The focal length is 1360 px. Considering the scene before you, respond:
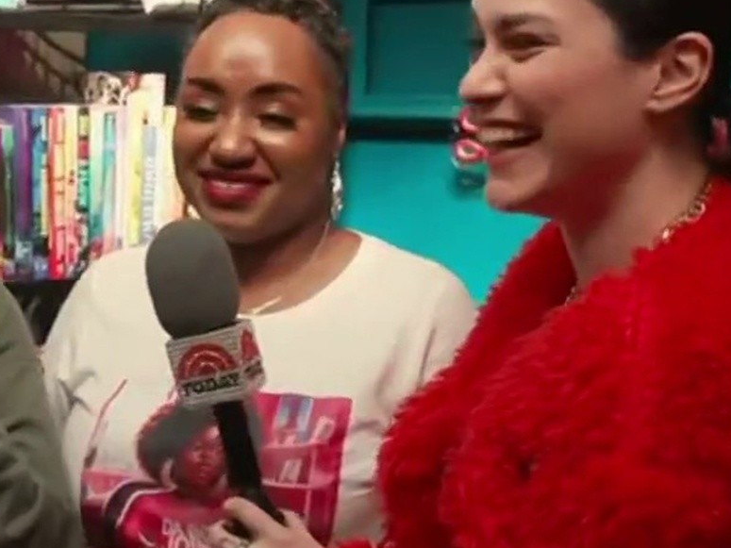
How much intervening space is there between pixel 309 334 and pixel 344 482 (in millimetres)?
145

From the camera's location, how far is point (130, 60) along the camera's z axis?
2764 millimetres

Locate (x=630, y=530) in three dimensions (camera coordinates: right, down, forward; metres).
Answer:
(0.15, 0.15, 0.81)

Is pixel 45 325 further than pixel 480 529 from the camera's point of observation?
Yes

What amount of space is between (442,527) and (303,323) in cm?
32

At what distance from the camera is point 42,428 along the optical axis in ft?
3.90

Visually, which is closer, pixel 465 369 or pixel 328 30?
pixel 465 369

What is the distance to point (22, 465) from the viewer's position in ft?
3.63

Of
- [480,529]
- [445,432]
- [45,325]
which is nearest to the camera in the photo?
[480,529]

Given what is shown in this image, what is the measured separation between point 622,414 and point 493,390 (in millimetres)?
117

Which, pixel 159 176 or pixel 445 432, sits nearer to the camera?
pixel 445 432

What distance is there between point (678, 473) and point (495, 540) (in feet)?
0.41

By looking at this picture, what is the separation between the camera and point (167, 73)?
2705 mm

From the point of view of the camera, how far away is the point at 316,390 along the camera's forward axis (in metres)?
1.27

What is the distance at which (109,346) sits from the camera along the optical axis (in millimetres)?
1343

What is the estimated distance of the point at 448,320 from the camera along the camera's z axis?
4.36 ft

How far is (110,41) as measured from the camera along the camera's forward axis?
277cm

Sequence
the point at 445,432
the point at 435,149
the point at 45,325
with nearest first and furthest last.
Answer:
1. the point at 445,432
2. the point at 45,325
3. the point at 435,149

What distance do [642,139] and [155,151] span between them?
1.54 metres

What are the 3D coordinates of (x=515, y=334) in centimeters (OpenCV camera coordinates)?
(12, 5, 113)

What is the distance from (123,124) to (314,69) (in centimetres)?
102

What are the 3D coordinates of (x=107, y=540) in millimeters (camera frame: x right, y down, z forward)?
(-251, 261, 1300)

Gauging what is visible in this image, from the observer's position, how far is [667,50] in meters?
0.96
